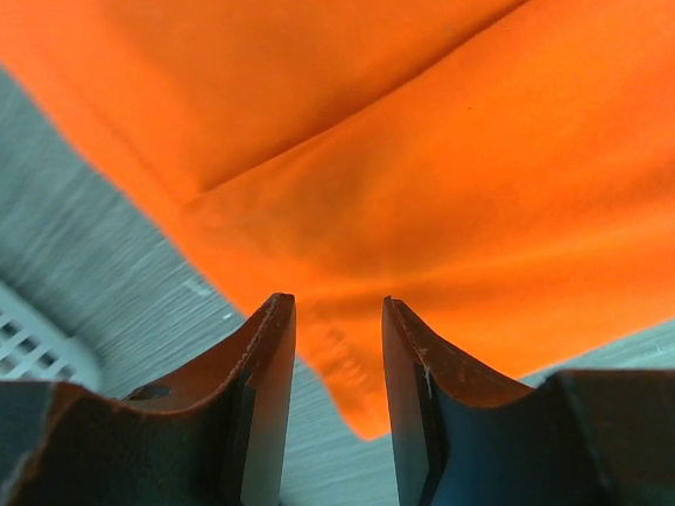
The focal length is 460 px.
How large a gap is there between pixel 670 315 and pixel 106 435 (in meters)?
0.16

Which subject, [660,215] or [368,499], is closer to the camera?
[660,215]

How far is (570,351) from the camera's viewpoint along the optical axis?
0.16 meters

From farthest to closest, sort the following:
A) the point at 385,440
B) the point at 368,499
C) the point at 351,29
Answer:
the point at 368,499
the point at 385,440
the point at 351,29

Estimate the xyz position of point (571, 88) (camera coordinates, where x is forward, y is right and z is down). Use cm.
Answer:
(11.2, 5.9, -4.1)

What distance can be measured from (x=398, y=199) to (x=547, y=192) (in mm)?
43

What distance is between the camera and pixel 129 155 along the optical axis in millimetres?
162

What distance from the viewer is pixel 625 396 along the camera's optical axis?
0.03 m

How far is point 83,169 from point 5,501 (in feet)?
0.56

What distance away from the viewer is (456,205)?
0.454ft

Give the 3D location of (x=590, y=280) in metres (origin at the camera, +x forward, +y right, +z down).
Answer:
(0.141, 0.079, 0.009)

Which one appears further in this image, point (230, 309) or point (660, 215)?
point (230, 309)

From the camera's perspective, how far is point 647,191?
4.76 inches

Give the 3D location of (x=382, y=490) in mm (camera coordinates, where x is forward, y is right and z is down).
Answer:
(245, 24, 128)

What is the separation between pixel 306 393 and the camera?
21.5 centimetres

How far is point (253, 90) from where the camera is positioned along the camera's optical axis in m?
0.14

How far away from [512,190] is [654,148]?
0.04 meters

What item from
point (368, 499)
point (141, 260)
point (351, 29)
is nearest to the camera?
point (351, 29)

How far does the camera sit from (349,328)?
0.18 m

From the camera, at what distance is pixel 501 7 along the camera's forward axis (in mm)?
108

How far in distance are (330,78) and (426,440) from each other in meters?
0.10

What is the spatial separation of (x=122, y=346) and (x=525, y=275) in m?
0.20

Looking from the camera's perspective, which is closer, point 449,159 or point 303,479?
point 449,159
